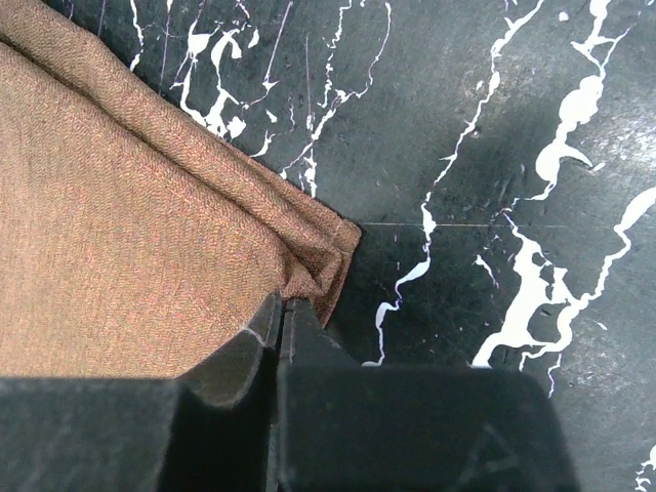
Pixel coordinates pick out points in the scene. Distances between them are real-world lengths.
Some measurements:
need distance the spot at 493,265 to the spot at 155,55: My estimate is 15 centimetres.
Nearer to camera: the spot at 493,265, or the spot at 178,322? The spot at 493,265, I think.
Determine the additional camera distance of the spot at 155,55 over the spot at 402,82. I'd say 3 centimetres.
